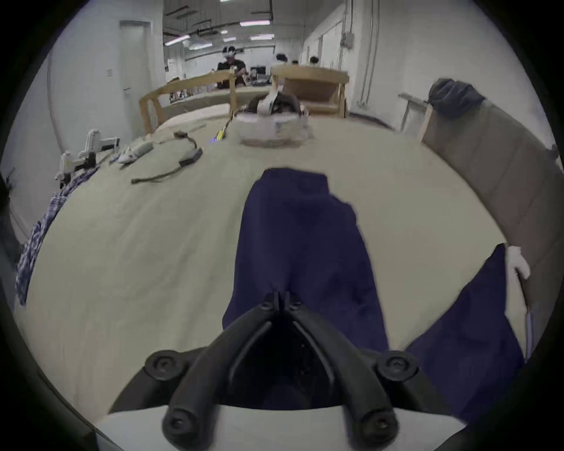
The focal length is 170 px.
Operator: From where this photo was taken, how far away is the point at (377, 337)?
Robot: 121 mm.
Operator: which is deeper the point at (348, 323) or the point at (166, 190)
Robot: The point at (166, 190).
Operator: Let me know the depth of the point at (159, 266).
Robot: 175 mm.
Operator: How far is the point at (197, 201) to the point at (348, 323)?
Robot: 268 mm.
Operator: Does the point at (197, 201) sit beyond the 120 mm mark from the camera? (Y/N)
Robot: Y.
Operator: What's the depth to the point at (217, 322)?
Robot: 142 mm.
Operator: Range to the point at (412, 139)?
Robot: 613 mm.
